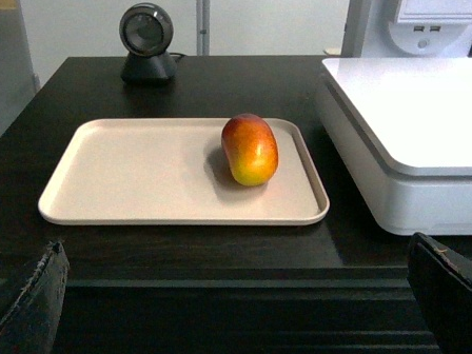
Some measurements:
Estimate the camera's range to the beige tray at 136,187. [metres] 0.48 m.
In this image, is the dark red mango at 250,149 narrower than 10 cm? Yes.
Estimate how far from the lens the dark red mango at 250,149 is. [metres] 0.46 m.
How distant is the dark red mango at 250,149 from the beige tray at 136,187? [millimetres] 135 mm.
